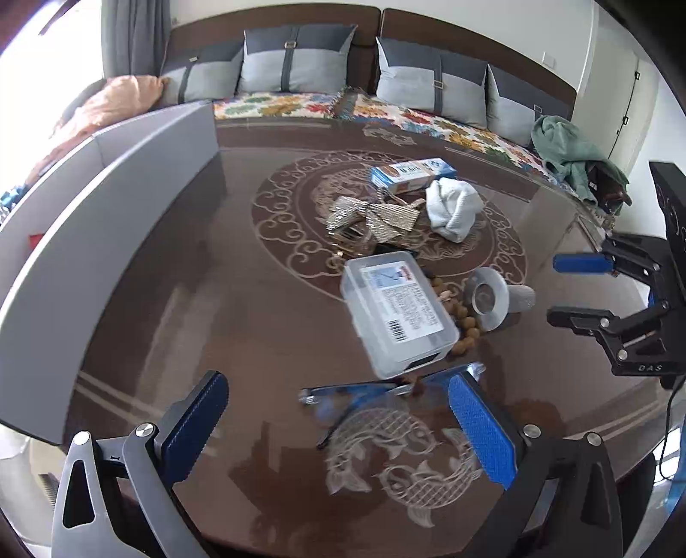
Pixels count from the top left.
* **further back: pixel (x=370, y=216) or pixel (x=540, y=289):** pixel (x=540, y=289)
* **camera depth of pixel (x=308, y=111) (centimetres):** 76.0
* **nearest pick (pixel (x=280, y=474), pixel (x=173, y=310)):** pixel (x=280, y=474)
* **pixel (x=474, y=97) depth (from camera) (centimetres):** 86.6
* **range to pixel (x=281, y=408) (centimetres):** 16.3
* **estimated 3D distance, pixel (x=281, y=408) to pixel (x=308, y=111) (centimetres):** 94.5
